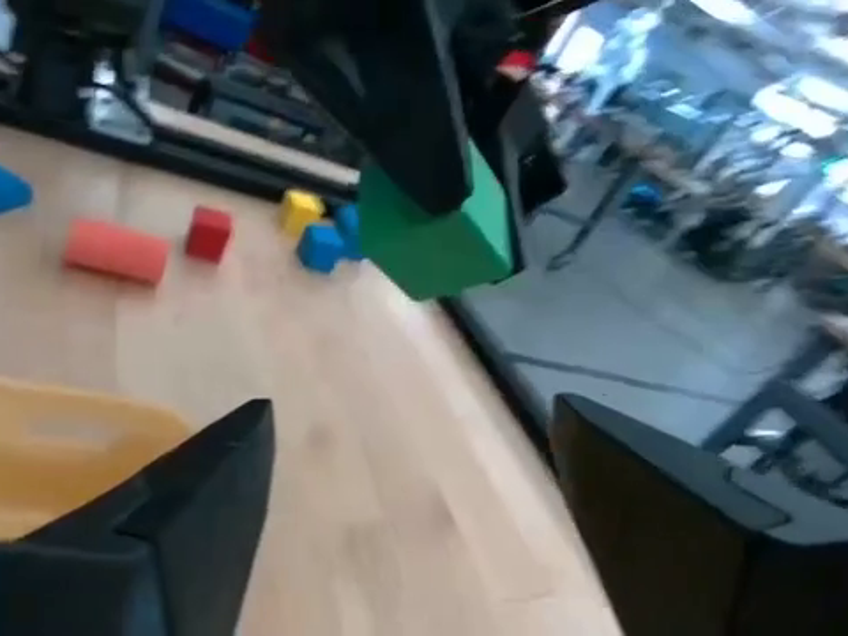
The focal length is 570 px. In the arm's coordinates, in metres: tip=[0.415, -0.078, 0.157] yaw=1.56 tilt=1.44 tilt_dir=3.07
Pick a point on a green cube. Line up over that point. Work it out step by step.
Green cube: at (446, 232)
Spot straight below the gripper: below the picture
Error right in the picture: about 0.003 m
Error up in the picture: about 0.048 m
Picture right, in the arm's axes = (cos(yaw), sin(yaw)) = (cos(1.56), sin(1.56)) = (0.011, 1.000)
Picture up, in the arm's axes = (-sin(yaw), cos(yaw)) = (-1.000, 0.011)
Move = error right * picture right + error up * picture up = 0.003 * (0.011, 1.000) + 0.048 * (-1.000, 0.011) = (-0.048, 0.004) m
Target = tip + move = (0.415, -0.078) + (-0.048, 0.004) = (0.367, -0.074) m
Length of the move = sqrt((-0.048)^2 + 0.004^2) = 0.048 m
Lined up to begin with (within 0.02 m)? 0.048 >= 0.02, so no
